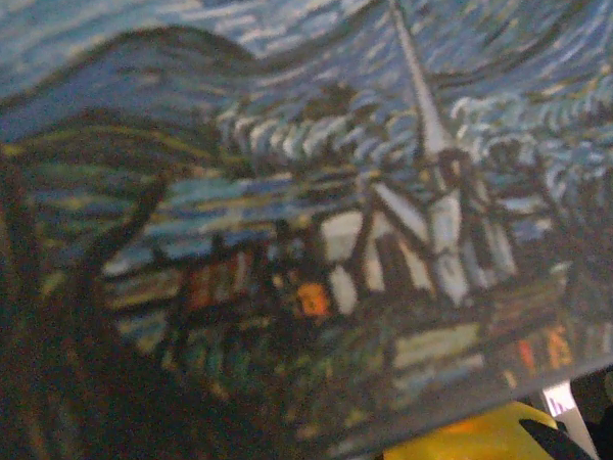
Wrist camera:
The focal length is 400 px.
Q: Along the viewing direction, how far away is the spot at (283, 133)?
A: roughly 66 mm
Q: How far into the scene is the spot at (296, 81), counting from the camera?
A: roughly 68 mm
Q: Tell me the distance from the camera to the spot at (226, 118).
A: roughly 65 mm
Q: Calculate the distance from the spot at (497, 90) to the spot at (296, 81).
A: roughly 37 mm
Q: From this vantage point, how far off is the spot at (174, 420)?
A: roughly 55 mm
